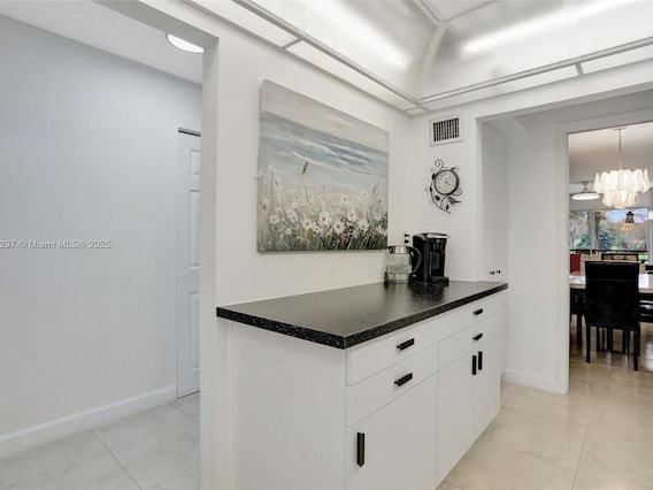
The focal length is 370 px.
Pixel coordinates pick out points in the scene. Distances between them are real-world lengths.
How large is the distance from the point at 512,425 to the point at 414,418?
1.39m

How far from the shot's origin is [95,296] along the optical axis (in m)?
2.41

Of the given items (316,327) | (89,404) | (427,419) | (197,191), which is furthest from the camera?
(197,191)

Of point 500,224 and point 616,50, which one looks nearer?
point 616,50

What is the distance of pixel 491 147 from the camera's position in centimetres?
299

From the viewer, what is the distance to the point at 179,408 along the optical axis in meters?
2.66

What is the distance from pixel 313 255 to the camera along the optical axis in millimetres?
2070

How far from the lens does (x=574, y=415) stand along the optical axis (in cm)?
257

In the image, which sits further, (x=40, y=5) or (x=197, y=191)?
(x=197, y=191)

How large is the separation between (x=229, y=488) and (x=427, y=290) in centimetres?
142

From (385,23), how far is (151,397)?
292 cm

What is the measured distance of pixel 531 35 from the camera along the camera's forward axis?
2.14m

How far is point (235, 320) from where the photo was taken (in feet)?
4.97

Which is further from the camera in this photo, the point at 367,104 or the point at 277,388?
the point at 367,104

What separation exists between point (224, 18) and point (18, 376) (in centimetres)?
222

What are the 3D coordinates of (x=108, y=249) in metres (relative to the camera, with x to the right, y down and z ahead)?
(-1.44, 0.03, 2.46)

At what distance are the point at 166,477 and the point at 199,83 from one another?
268 centimetres

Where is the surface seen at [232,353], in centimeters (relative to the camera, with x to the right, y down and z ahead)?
(-41, 48, 163)

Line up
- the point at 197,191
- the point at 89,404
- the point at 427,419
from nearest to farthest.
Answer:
the point at 427,419 < the point at 89,404 < the point at 197,191

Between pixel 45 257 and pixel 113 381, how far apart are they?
3.01 feet

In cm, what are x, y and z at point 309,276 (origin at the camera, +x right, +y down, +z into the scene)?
(-9, 18, 205)

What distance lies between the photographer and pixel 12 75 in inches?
81.7

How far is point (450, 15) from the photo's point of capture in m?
2.17
